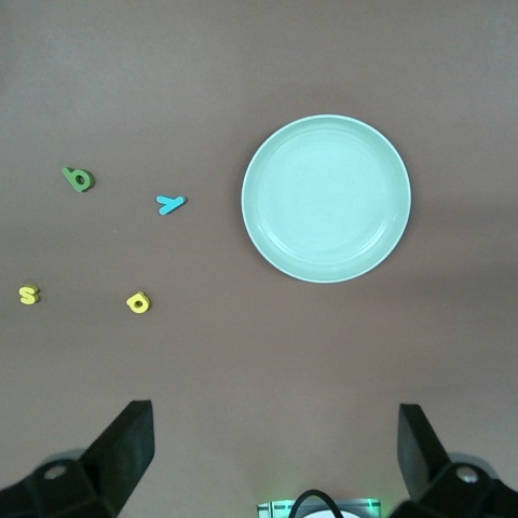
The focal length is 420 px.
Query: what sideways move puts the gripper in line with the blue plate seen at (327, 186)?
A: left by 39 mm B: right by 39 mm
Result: B: right by 39 mm
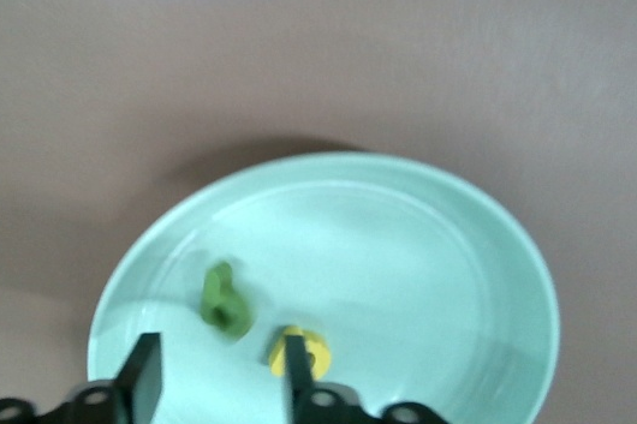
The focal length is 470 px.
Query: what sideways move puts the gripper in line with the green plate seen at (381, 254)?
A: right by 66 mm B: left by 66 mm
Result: A: right by 66 mm
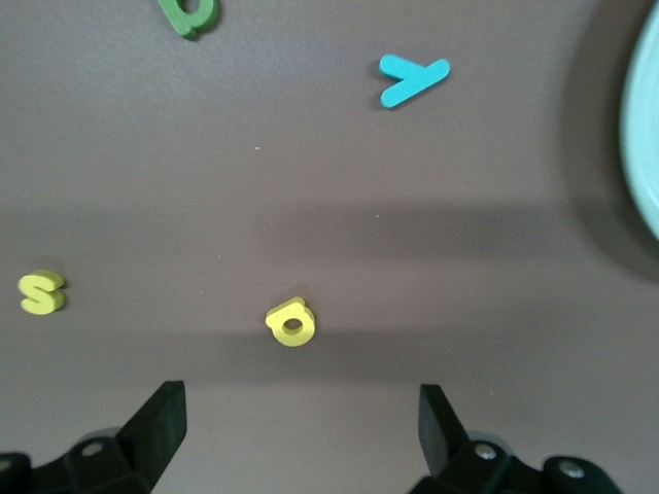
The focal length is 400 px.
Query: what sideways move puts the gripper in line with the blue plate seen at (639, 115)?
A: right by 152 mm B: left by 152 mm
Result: A: right by 152 mm
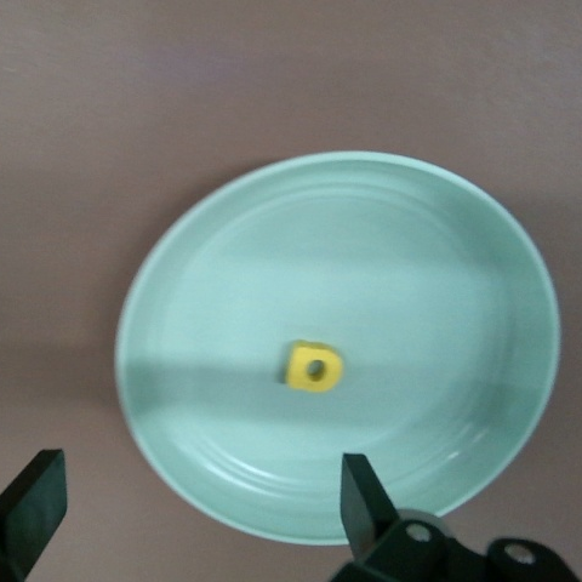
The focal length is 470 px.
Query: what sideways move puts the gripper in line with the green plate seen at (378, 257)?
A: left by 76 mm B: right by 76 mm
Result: B: right by 76 mm
